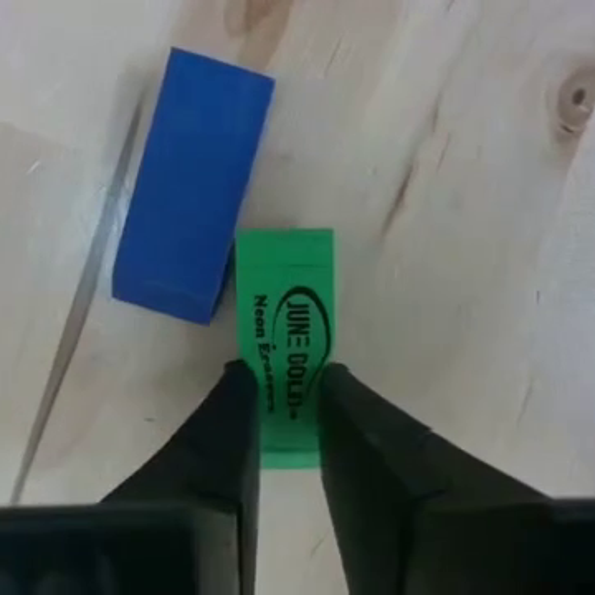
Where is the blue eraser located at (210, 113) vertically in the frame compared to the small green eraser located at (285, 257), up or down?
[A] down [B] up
[B]
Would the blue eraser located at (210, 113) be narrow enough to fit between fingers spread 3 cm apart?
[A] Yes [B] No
[A]
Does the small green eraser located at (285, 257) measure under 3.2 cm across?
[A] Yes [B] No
[A]
